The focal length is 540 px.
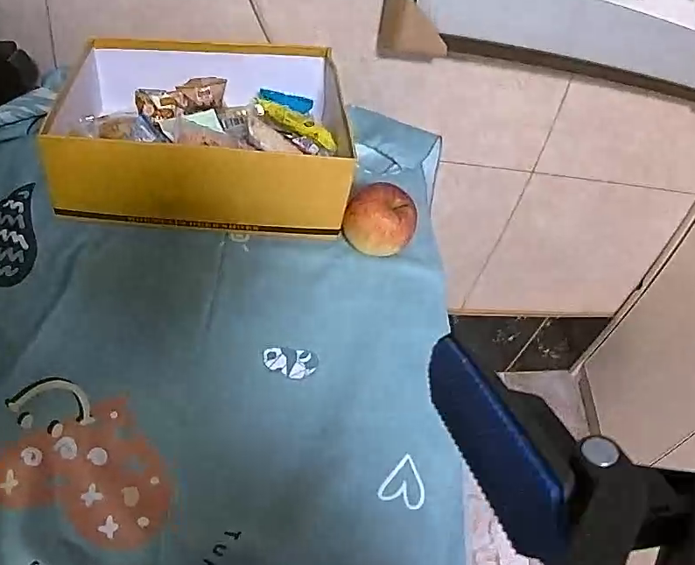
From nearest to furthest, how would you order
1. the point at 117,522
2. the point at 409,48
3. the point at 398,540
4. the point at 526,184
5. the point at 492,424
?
the point at 492,424 < the point at 117,522 < the point at 398,540 < the point at 409,48 < the point at 526,184

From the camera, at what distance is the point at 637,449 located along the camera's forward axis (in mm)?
1151

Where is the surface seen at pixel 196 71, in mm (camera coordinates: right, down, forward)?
(-195, -279, 653)

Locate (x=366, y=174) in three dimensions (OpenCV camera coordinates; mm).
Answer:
(26, -138, 694)

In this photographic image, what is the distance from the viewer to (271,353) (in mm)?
506

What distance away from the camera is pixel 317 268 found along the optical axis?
0.580 meters

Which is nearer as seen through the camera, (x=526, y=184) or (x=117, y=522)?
(x=117, y=522)

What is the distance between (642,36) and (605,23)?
0.264ft

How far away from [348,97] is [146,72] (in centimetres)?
29.8

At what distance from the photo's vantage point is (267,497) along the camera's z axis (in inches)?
16.36

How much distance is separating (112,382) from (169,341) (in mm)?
69

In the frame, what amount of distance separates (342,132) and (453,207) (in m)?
0.436

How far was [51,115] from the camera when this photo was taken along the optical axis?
48.8cm

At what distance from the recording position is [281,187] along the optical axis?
0.539 metres

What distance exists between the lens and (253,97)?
69.3 centimetres

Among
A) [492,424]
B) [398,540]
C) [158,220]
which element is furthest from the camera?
[158,220]

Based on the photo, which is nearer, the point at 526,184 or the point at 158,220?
the point at 158,220

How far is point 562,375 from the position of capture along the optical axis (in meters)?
1.493

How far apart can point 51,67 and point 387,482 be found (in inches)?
28.31

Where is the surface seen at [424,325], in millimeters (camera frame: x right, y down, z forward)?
(81, 45, 558)

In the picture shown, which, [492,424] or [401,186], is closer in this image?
[492,424]

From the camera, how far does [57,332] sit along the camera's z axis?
46.1 centimetres

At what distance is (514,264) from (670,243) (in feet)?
1.359
